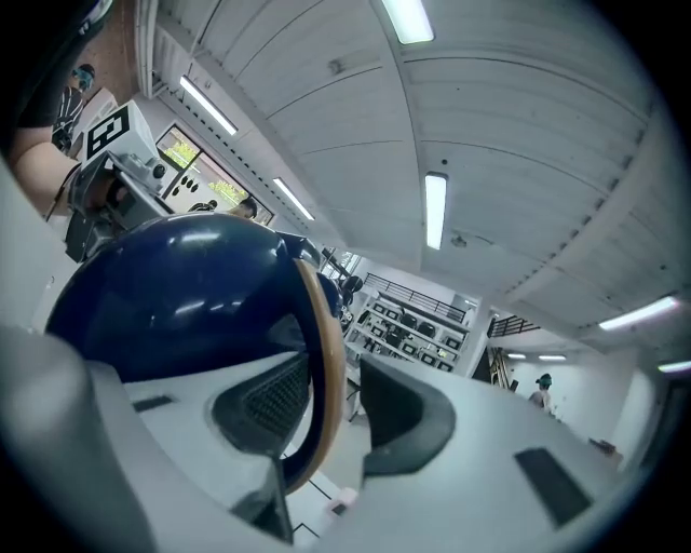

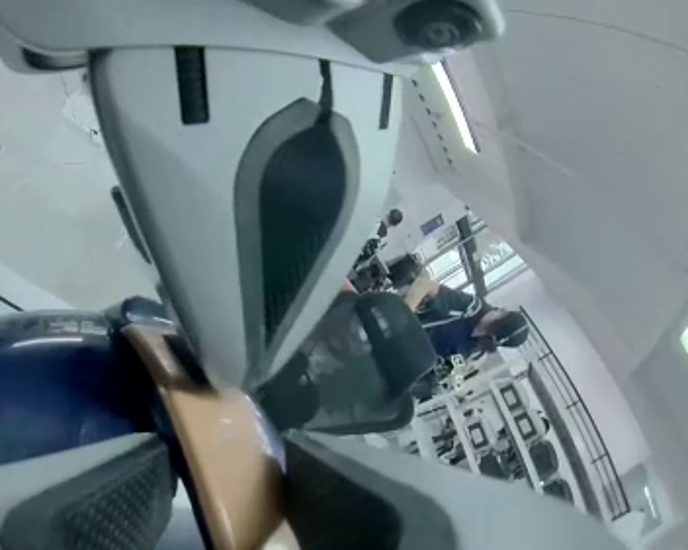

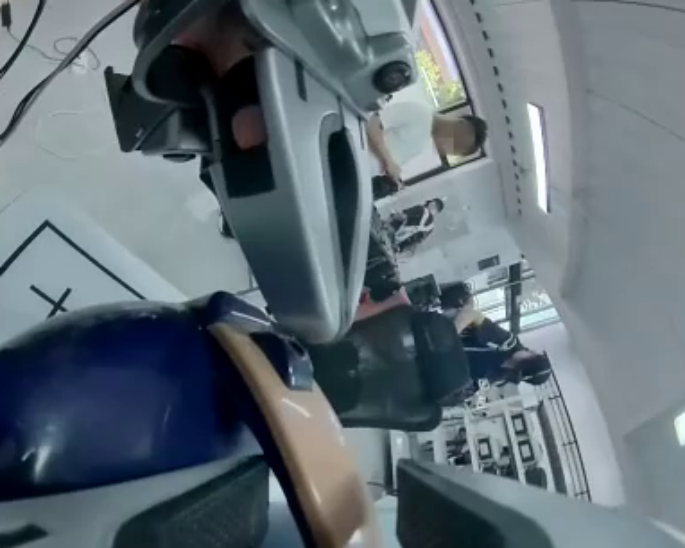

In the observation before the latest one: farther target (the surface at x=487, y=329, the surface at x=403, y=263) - the surface at x=403, y=263
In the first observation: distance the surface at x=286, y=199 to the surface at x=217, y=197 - 1.7 m
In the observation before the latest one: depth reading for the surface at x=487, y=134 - 3.0 m
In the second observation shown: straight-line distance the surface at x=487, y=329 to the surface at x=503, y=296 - 7.0 m
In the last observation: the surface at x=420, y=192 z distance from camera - 4.3 m
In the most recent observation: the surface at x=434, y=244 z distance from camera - 4.9 m
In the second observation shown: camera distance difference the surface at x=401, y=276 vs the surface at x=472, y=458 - 3.7 m
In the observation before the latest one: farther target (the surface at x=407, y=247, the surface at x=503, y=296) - the surface at x=503, y=296
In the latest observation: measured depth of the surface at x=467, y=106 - 3.6 m
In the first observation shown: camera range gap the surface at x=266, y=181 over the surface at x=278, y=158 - 1.2 m
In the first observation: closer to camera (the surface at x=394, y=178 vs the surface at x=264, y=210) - the surface at x=394, y=178
